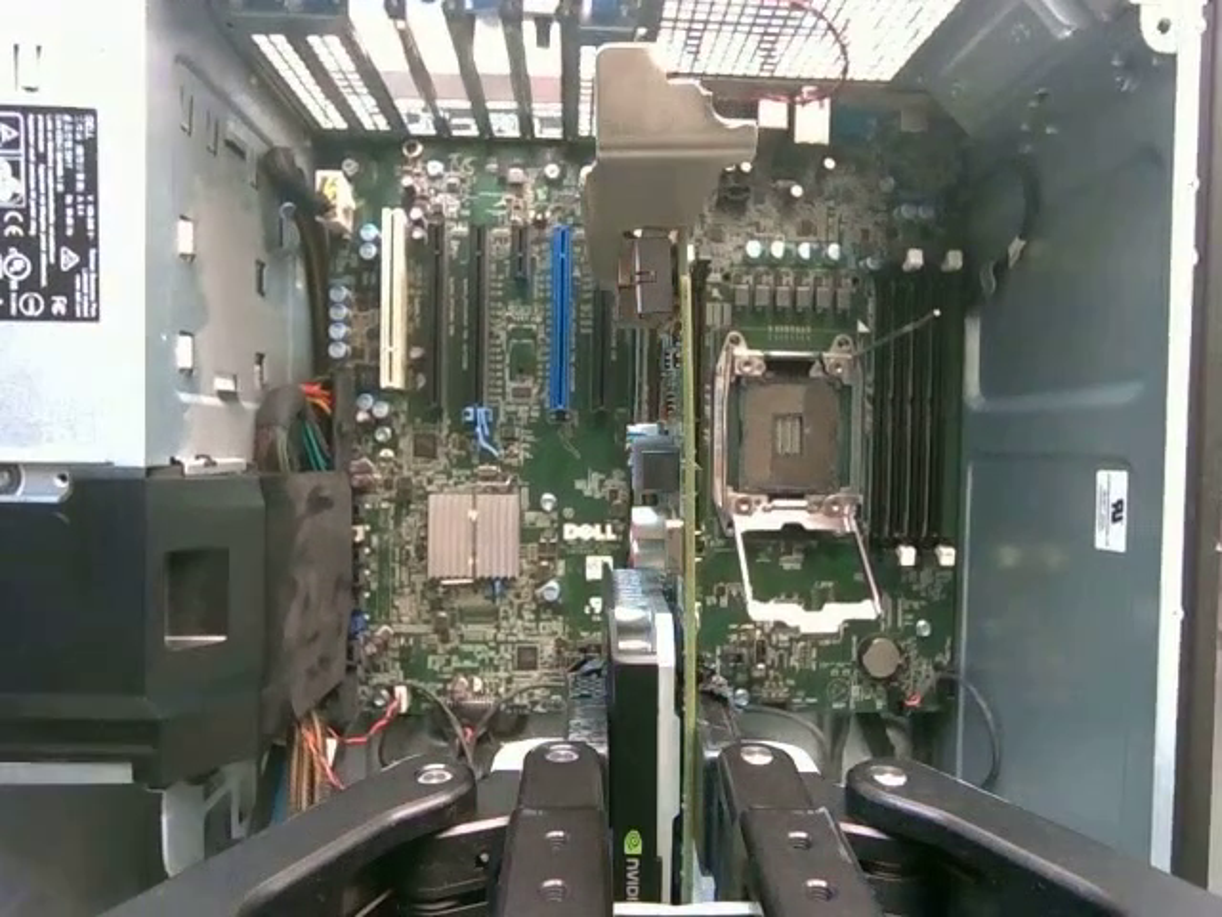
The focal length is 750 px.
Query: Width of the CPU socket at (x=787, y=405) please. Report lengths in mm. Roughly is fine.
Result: 78 mm
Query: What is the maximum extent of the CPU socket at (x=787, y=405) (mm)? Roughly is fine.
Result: 139 mm
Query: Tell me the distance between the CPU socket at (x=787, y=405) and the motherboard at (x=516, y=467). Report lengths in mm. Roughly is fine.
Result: 140 mm
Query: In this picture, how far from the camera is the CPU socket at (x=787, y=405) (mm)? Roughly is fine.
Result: 381 mm
